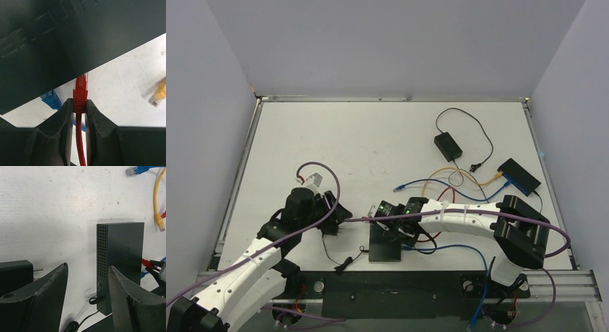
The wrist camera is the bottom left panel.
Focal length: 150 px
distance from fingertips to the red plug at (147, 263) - 20.1 centimetres
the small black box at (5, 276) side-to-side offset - 8.2 centimetres left
